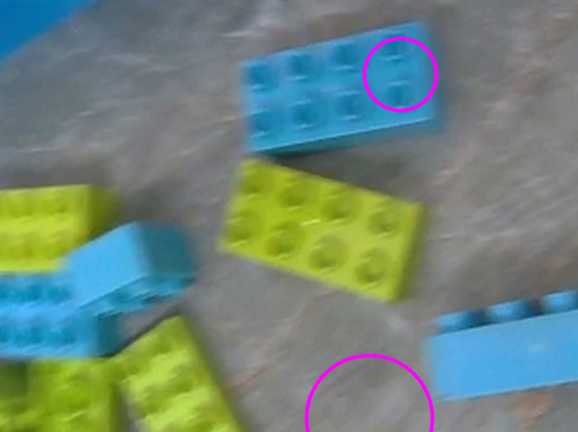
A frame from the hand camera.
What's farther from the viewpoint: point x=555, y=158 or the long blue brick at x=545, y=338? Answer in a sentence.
Comparing point x=555, y=158 with the long blue brick at x=545, y=338, the object at greater depth is point x=555, y=158.
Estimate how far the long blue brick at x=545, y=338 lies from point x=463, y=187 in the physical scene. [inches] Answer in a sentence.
The actual distance between point x=463, y=187 and the long blue brick at x=545, y=338 is close to 2.5 inches.
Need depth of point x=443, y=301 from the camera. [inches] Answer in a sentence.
Relative to the camera, point x=443, y=301 sits at a depth of 9.7 inches.
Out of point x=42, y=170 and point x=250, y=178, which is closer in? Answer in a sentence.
Between point x=42, y=170 and point x=250, y=178, the lens is nearest to point x=250, y=178.
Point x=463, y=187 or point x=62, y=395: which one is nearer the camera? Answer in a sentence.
Looking at point x=463, y=187 and point x=62, y=395, the camera sits closer to point x=463, y=187.
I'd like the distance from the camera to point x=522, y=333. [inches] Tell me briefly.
The distance from the camera to point x=522, y=333 is 8.1 inches.
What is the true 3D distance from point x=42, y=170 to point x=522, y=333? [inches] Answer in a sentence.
The real-world distance between point x=42, y=170 and point x=522, y=333 is approximately 8.3 inches.
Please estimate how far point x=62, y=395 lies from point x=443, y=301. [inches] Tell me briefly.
Going straight from point x=62, y=395 to point x=443, y=301 covers 6.0 inches.
